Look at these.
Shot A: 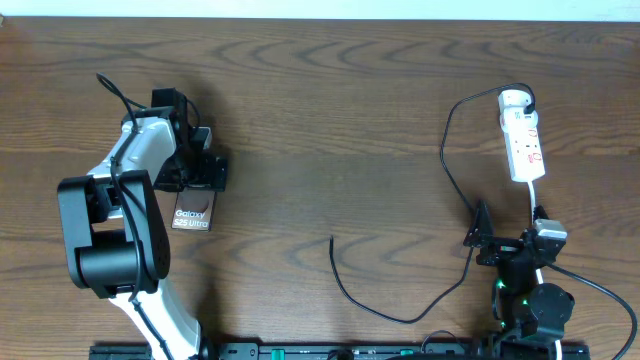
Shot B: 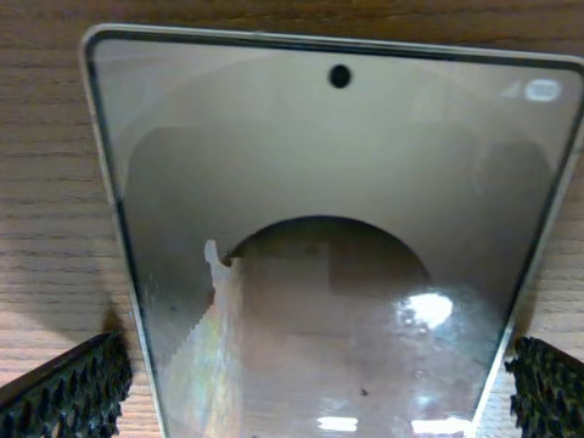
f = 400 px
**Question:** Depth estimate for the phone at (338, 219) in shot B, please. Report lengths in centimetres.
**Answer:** 7.6 cm.

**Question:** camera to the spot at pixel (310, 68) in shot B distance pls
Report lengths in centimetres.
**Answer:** 6.4 cm.

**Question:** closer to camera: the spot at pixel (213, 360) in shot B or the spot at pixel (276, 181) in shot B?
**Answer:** The spot at pixel (276, 181) in shot B.

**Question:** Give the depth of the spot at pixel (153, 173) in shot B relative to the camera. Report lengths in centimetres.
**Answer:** 7.5 cm.

